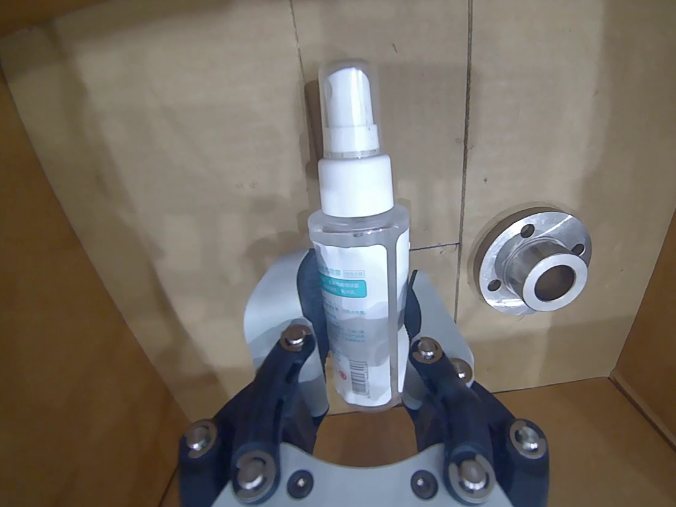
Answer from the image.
- What displacement of the bottle at (359, 234), in camera-frame left/right, up/down and forward/back, would make it coincide with the round metal flange at (535, 265)?
(A) right by 8.5 centimeters, down by 0.9 centimeters and forward by 4.1 centimeters (B) left by 8.5 centimeters, down by 0.9 centimeters and forward by 4.1 centimeters
- (A)
- Which direction, right or left, would a robot push the round metal flange to get it to the white label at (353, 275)?
(A) right (B) left
- (B)
- Is the bottle narrow enough for the fingers, given they open to 7.7 centimeters?
(A) Yes (B) No
- (A)
